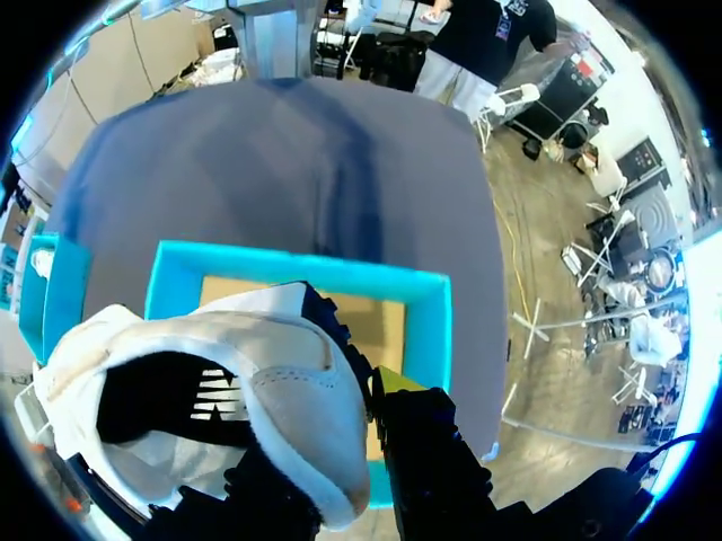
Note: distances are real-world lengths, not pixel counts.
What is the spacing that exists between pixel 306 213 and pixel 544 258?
196.0 cm

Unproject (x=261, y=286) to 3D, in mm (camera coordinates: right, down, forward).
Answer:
(-160, 18, 366)

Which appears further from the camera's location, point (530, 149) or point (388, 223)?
point (530, 149)

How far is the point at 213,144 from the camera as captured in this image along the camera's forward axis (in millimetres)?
431

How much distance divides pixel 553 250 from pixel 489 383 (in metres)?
1.921

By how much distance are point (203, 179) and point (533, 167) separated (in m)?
2.790

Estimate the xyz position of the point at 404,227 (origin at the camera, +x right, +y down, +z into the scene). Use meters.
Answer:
(0.086, -0.094, 0.444)

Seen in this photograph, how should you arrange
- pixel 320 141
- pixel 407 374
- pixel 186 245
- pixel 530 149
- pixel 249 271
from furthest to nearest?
pixel 530 149 > pixel 320 141 > pixel 407 374 > pixel 249 271 > pixel 186 245

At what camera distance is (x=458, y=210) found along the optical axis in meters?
0.480

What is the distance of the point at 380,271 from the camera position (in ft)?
0.861

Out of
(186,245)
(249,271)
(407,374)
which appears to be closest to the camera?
(186,245)

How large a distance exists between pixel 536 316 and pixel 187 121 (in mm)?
2131

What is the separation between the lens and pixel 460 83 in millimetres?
1347

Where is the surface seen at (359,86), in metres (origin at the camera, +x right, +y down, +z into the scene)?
(0.000, -0.580, 0.559)

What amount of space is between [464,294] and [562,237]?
2.179m

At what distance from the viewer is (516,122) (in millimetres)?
1871

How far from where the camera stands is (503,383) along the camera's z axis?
39.5 centimetres

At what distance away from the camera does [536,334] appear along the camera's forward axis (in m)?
1.328

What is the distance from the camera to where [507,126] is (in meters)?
1.979

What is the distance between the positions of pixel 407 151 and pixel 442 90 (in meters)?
1.634

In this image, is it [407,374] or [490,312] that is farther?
[490,312]

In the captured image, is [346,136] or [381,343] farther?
[346,136]

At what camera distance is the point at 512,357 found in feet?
4.117
